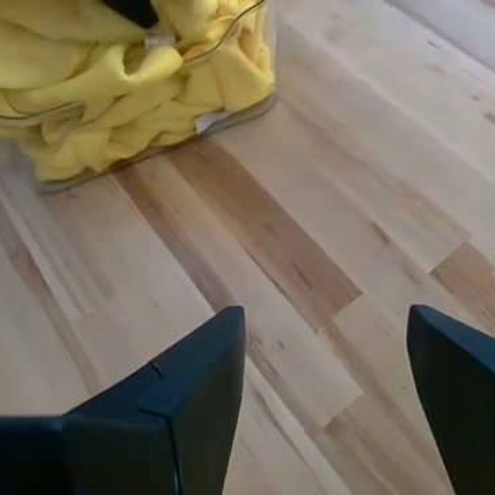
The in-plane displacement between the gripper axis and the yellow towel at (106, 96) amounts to 13.7 cm to the left and 4.6 cm up.
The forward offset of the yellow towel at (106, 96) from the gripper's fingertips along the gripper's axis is 22.4 cm.
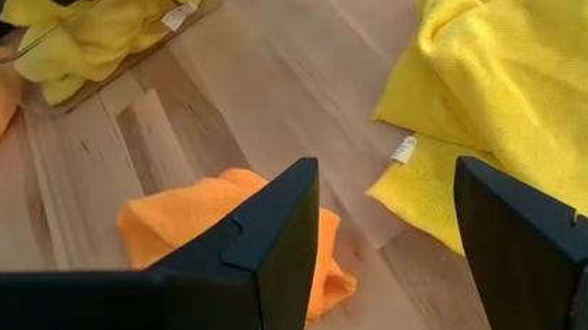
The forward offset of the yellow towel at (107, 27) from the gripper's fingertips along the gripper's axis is 30.7 cm.
